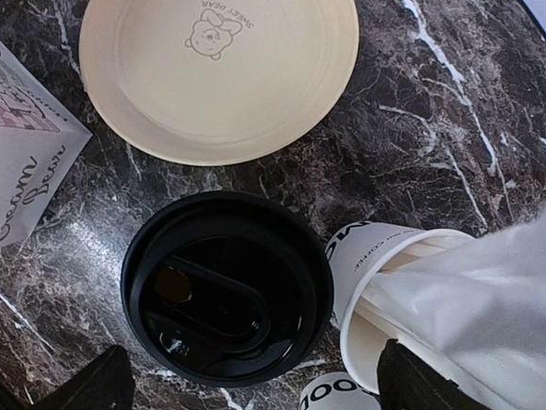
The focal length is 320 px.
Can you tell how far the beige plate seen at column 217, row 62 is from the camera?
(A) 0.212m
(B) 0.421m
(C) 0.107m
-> A
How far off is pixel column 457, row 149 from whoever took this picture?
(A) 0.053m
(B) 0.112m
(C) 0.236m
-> C
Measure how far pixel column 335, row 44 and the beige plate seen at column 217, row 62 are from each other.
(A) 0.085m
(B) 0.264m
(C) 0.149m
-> A
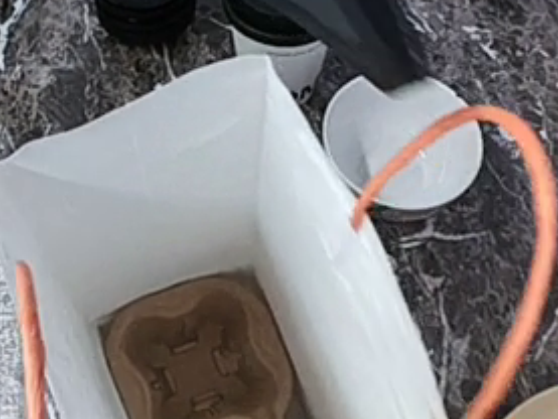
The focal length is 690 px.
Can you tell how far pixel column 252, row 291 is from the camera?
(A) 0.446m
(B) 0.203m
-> A
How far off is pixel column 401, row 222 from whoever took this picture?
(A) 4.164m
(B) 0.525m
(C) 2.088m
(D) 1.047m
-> B
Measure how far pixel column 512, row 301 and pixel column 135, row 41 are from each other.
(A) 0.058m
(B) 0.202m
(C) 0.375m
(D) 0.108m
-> C
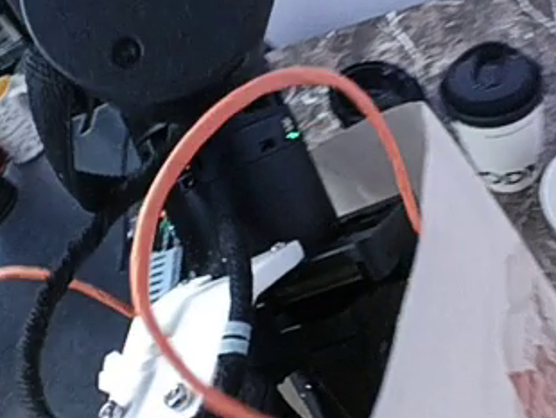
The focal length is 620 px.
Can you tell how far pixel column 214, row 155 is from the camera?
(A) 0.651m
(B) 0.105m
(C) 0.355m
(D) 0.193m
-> D
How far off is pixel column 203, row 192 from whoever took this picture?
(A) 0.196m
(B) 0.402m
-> A
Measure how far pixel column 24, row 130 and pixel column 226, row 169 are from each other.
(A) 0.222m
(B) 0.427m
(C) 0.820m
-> C
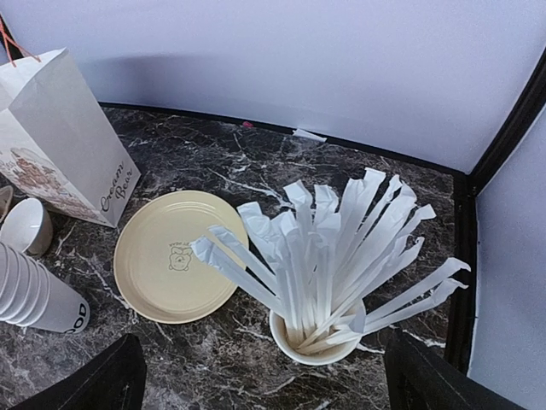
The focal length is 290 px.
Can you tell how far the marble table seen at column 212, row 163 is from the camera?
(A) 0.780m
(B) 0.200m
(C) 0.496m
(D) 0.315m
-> C
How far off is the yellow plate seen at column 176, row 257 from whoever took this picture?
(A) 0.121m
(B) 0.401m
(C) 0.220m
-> B
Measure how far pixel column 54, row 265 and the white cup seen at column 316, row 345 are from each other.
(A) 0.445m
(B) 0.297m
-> A
